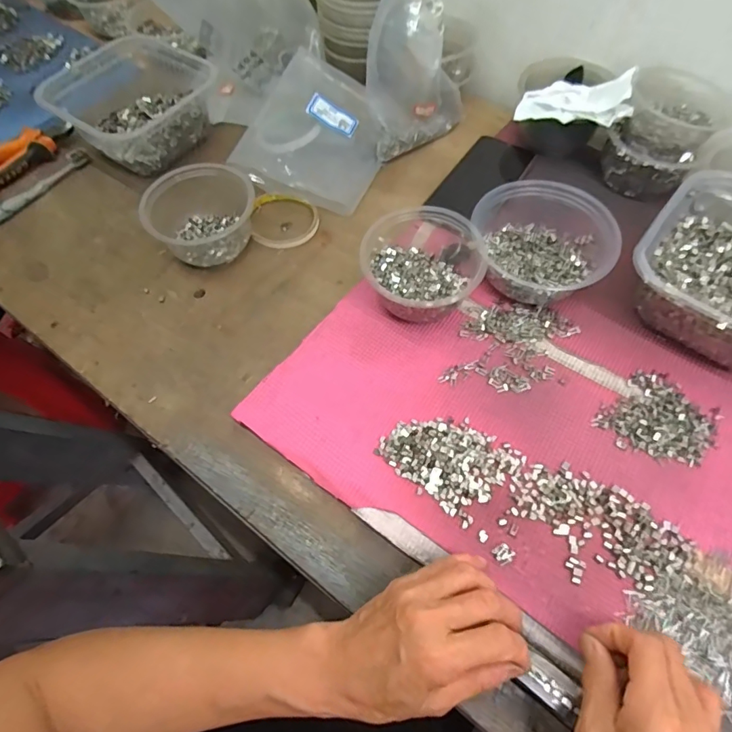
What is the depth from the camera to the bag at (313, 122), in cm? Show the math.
Edges: (341, 71), (267, 190)
Real span across the view ~ 17.6 cm
Span in pixels = sqrt((341 - 267)**2 + (190 - 71)**2) = 140 px
Focal length ~ 480 px
Distance = focal length * real span / span in pixels = 480 * 17.6 / 140 = 60.3 cm
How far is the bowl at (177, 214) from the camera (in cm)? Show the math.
Edges: (138, 209), (253, 209)
Real span across the view ~ 12.5 cm
Span in pixels = 253 - 138 = 115 px
Distance = focal length * real span / span in pixels = 480 * 12.5 / 115 = 52.2 cm
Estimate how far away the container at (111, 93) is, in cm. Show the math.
Edges: (86, 55), (200, 142)
Real span across the view ~ 18.2 cm
Span in pixels = sqrt((200 - 86)**2 + (142 - 55)**2) = 143 px
Distance = focal length * real span / span in pixels = 480 * 18.2 / 143 = 61.1 cm
